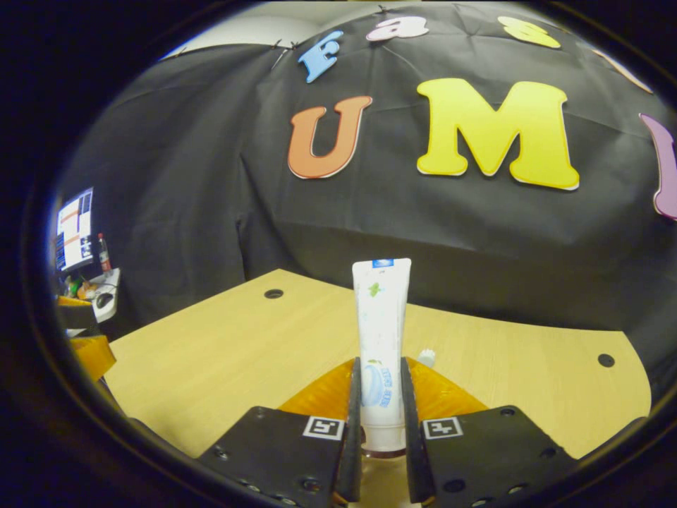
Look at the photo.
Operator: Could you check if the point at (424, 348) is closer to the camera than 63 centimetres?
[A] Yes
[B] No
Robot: [A] Yes
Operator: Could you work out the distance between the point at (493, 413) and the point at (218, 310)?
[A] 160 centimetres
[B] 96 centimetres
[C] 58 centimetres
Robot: [C] 58 centimetres
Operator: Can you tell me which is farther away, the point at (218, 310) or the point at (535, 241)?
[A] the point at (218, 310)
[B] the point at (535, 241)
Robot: [A] the point at (218, 310)
